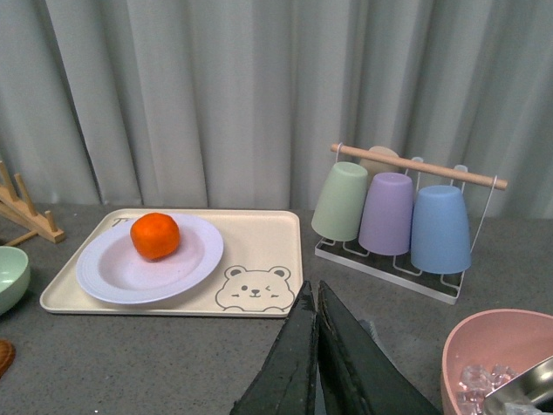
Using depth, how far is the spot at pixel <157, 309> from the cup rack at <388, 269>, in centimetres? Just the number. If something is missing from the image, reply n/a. 35.4
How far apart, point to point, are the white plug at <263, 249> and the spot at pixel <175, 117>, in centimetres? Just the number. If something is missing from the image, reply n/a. n/a
